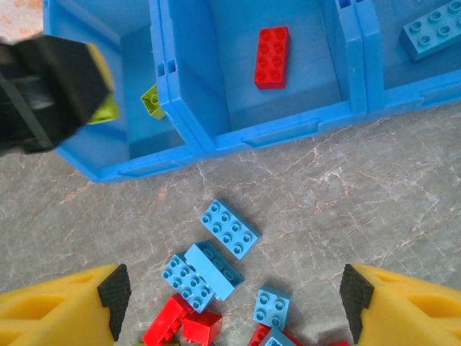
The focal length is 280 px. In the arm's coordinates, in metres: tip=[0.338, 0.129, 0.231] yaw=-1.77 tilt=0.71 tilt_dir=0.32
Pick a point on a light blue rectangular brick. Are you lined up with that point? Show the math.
Light blue rectangular brick: pixel (436, 30)
Going straight down, the gripper lands at: (315, 233)
Error right in the picture ≈ 0.117 m
Error up in the picture ≈ 0.185 m
Picture right, in the arm's axes = (cos(yaw), sin(yaw)) = (cos(-1.77), sin(-1.77)) = (-0.198, -0.980)
Picture up, in the arm's axes = (-sin(yaw), cos(yaw)) = (0.980, -0.198)
Move = error right · picture right + error up · picture up = 0.117 · (-0.198, -0.980) + 0.185 · (0.980, -0.198) = (0.158, -0.151) m
Target = tip + move = (0.338, 0.129) + (0.158, -0.151) = (0.496, -0.022) m
Distance to move = √(0.158² + (-0.151)²) = 0.219 m
Lined up (within 0.02 m)? 0.219 ≥ 0.02, so no
